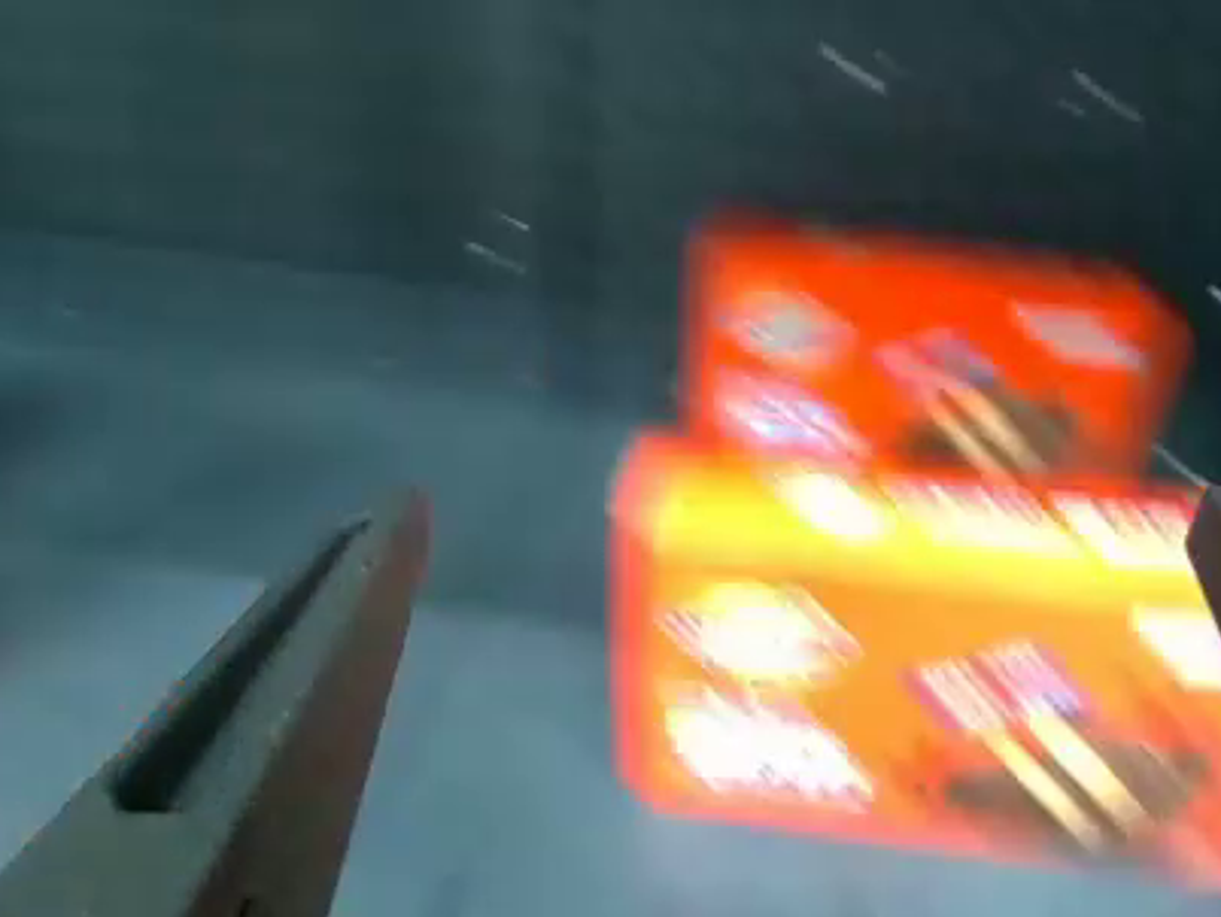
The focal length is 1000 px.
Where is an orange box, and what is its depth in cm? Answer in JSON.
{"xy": [888, 350], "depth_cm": 42.8}
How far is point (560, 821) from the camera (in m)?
0.293
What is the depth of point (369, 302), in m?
0.483
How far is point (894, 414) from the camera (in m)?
0.446
